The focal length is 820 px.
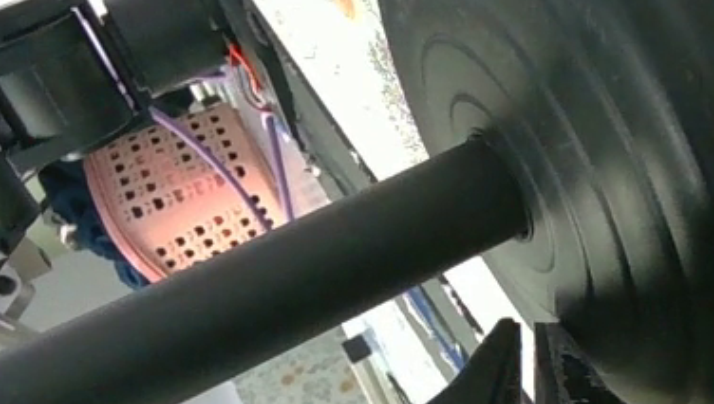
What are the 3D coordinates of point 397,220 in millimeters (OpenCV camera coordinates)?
(7, 3, 144)

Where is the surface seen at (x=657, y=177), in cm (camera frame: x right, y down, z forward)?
(3.6, -0.3, 9.5)

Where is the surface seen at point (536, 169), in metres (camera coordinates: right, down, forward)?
(0.029, -0.005, 0.129)

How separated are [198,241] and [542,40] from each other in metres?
0.876

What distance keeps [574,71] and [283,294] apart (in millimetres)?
65

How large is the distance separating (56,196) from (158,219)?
4.40 inches

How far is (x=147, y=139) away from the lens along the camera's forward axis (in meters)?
0.998

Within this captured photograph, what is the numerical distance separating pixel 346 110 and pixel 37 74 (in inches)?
8.27

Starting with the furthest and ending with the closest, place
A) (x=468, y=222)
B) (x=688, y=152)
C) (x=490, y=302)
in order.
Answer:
(x=490, y=302) > (x=468, y=222) > (x=688, y=152)

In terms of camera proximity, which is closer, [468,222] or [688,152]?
[688,152]

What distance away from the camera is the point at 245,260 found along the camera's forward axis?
147 millimetres

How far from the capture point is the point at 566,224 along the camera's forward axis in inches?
4.97

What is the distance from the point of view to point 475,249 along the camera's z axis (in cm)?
14.7

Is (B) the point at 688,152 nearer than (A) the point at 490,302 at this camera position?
Yes

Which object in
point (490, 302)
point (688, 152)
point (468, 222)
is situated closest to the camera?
point (688, 152)

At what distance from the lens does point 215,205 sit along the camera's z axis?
96.2 cm

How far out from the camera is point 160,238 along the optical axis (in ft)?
3.103

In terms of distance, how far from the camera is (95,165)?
97.7cm

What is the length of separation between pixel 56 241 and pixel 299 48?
2.270ft

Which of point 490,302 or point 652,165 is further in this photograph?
point 490,302

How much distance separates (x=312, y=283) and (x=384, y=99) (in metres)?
0.145

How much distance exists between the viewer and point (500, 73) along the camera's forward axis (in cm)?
12.4

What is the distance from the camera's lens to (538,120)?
11.9 centimetres
